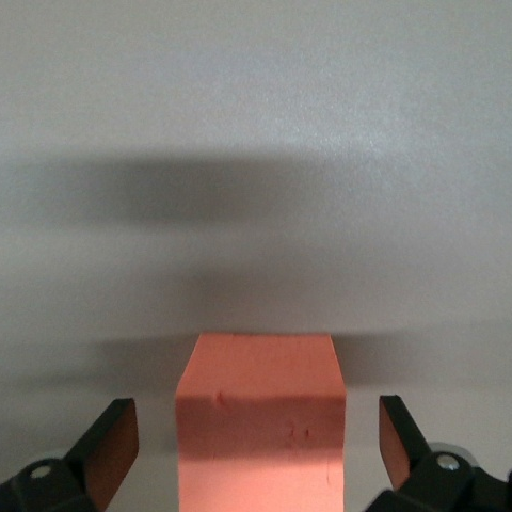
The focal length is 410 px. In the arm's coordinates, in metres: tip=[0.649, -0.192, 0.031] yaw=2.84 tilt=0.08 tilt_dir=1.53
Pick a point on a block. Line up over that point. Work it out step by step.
Block: at (259, 421)
Spot straight below the gripper: (259, 407)
Gap right in the picture ~ 0.000 m
Gap up in the picture ~ 0.005 m, ignoring height (the point only appears below the landing spot because of the viewpoint)
Picture right, in the arm's axes = (cos(yaw), sin(yaw)) = (cos(2.84), sin(2.84)) = (-0.955, 0.297)
Picture up, in the arm's axes = (-sin(yaw), cos(yaw)) = (-0.297, -0.955)
Move = gap right * picture right + gap up * picture up = 0.000 * (-0.955, 0.297) + 0.005 * (-0.297, -0.955) = (-0.001, -0.005) m
Goal = tip + move = (0.649, -0.192) + (-0.001, -0.005) = (0.648, -0.197) m
Distance to move = sqrt((-0.001)**2 + (-0.005)**2) = 0.005 m
Already lined up (within 0.02 m)? 0.005 < 0.02, so yes
